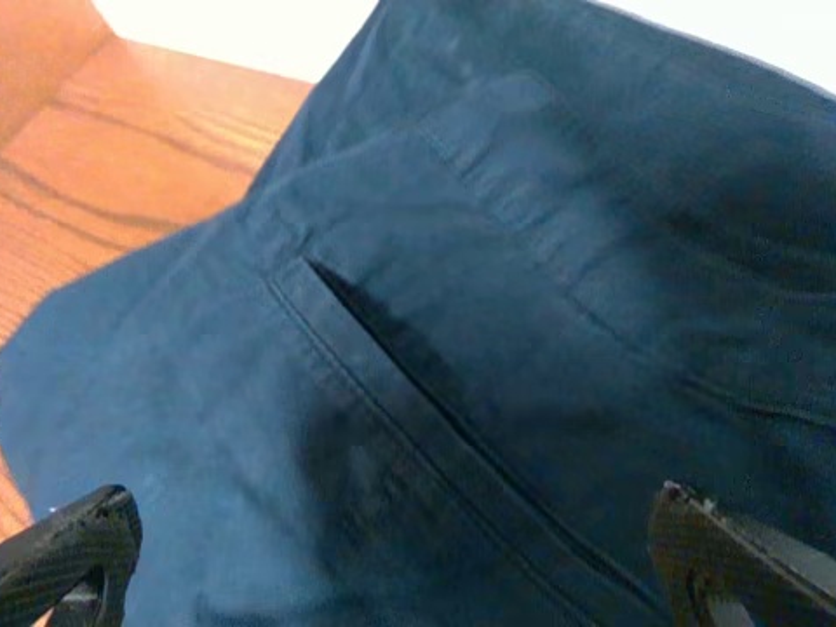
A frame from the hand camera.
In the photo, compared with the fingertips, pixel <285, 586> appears lower.
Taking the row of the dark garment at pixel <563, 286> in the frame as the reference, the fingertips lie below it.
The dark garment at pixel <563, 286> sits 16.5cm from the camera.
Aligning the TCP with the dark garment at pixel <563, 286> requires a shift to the right.
